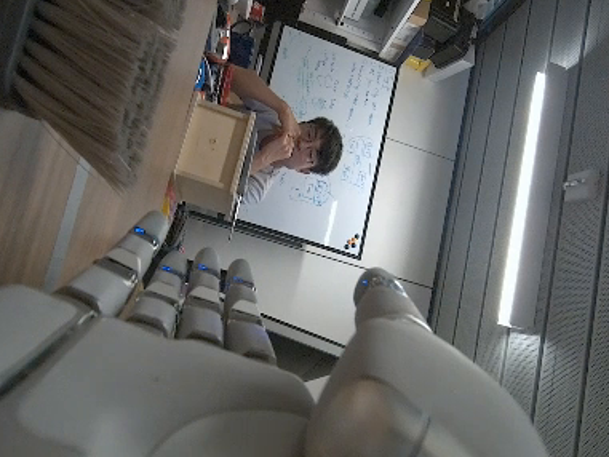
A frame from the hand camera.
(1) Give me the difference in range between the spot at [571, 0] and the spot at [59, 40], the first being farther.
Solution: approx. 6.3 ft
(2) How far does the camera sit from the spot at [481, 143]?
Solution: approx. 7.9 ft
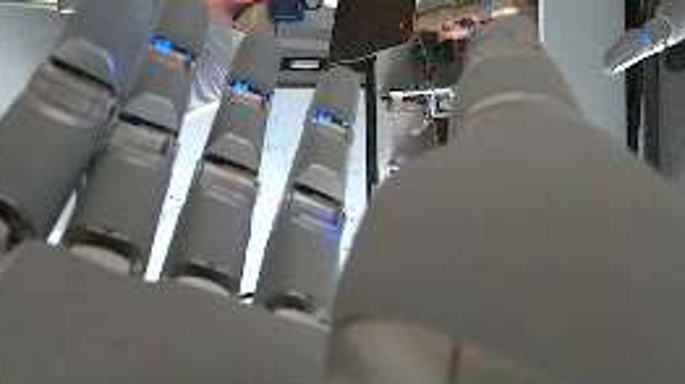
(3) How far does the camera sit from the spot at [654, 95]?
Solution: approx. 6.6 ft
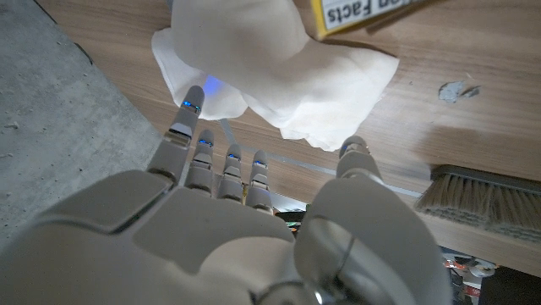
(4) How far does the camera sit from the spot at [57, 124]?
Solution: approx. 1.0 ft
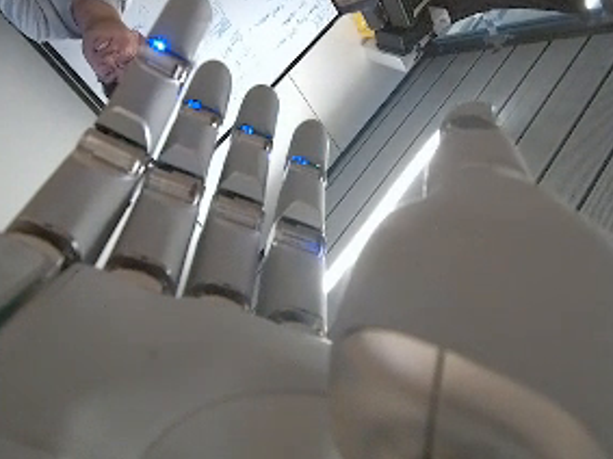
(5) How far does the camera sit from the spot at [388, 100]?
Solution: approx. 9.3 ft
